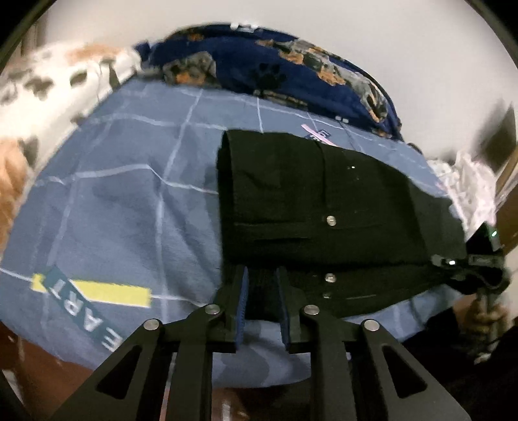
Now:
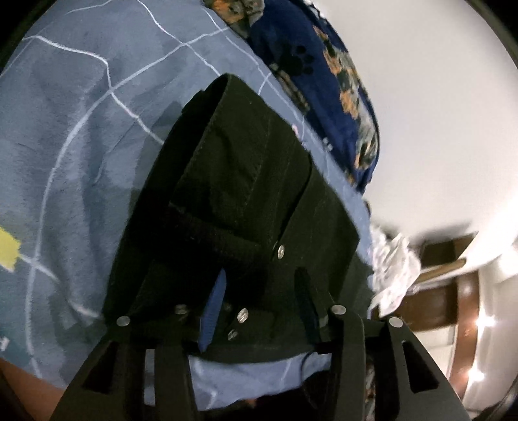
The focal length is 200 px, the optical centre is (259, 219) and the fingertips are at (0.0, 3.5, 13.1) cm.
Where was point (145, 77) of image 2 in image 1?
[179, 161]
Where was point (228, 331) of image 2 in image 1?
[322, 293]
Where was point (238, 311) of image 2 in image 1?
[324, 276]
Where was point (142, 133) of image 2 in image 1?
[200, 194]
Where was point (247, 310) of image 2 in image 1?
[331, 273]
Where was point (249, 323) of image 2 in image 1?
[342, 281]
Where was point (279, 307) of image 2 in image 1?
[361, 263]
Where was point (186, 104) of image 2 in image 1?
[216, 162]
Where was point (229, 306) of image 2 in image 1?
[315, 274]
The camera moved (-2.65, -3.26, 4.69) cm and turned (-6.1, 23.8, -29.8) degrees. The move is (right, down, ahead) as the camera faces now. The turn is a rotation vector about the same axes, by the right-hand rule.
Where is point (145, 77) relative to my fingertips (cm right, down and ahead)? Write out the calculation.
In image 1: (179, 161)
Lens distortion: too large to triangulate
Depth by eye ≈ 11.1 cm
Right of the camera ≈ -9.2 cm
Down from the camera ≈ -11.4 cm
From the fingertips = (right, down, depth) - fingertips = (-9.2, -11.4, 11.1) - (0.0, 3.5, 13.1) = (-9.2, -14.9, -2.0) cm
Would the fingertips close on that exact spot? no
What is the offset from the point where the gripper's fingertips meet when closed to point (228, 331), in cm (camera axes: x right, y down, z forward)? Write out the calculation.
In image 1: (322, 293)
Lens distortion: too large to triangulate
Depth by eye ≈ 12.7 cm
Right of the camera ≈ -2.3 cm
Down from the camera ≈ 8.1 cm
From the fingertips = (right, down, depth) - fingertips = (-2.3, 8.1, 12.7) - (0.0, 3.5, 13.1) = (-2.3, 4.6, -0.4) cm
Would the fingertips close on that exact spot? no
